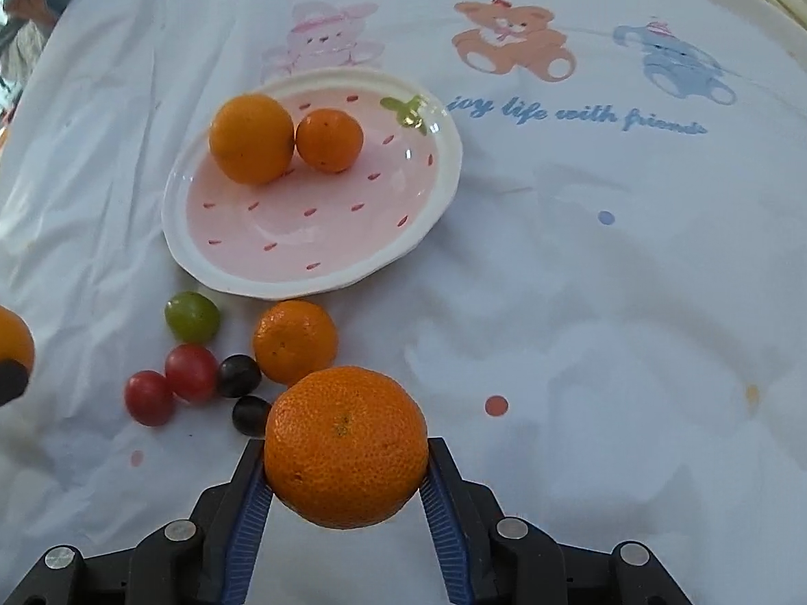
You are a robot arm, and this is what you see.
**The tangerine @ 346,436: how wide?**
around 1.7 inches

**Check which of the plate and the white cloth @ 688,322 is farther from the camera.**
the plate

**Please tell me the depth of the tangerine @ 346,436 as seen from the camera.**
around 4.0 inches

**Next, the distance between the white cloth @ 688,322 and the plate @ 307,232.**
around 9.3 inches

